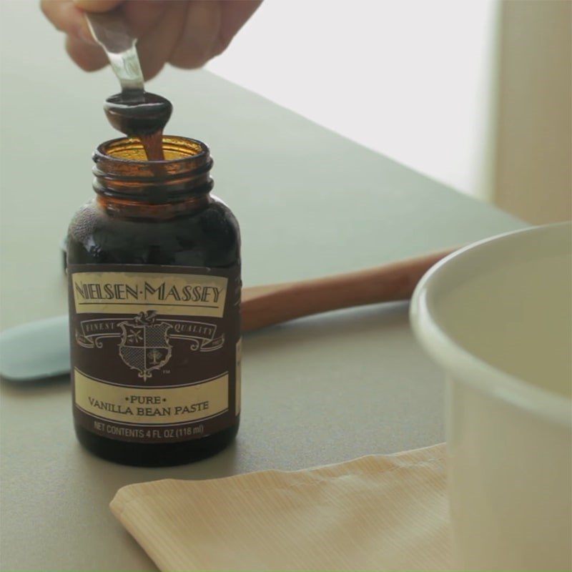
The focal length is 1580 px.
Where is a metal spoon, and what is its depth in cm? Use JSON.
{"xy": [130, 79], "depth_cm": 56.5}
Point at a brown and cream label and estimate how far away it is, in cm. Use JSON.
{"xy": [155, 350], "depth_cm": 51.4}
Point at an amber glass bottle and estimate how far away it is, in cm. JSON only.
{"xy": [156, 308], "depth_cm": 51.1}
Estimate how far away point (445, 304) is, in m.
0.414
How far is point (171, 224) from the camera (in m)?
0.516
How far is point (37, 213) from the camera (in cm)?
79.7
